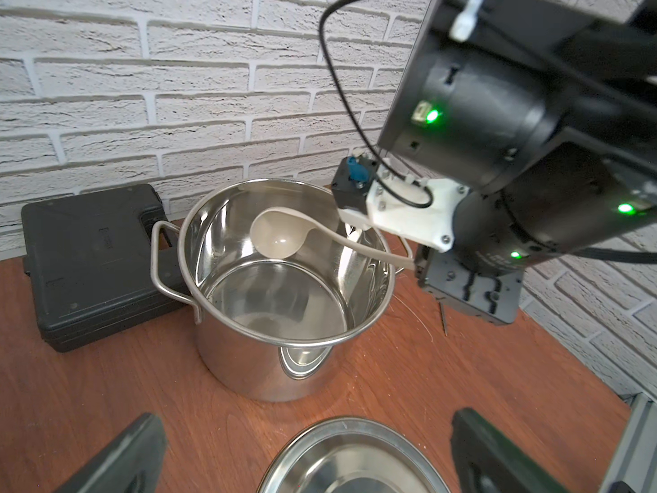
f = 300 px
Q1. does the surface at 588,222 exceed 7cm in distance from the camera
Return a boolean.
A1. True

Q2. Estimate depth: the steel stockpot seen at 258,373. Reply in plain English.
A2. Looks like 34.1cm.

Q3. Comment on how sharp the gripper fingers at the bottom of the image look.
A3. Blurry and out of focus

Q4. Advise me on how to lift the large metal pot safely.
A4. Hold it by both side handles and keep it level as you lift.

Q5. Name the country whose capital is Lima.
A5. Peru

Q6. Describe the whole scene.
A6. A shiny metal pot stands on a reddish-brown wooden surface in front of a white brick-patterned wall, with a black plastic case beside it. A black robot arm with green lights reaches in from the right, with a pale spoon-like utensil extending over the pot. A round metal object lies in the foreground, between two blurry dark gripper fingers.

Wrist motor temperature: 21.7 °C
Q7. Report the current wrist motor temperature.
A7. The wrist motor temperature is 21.7 °C.

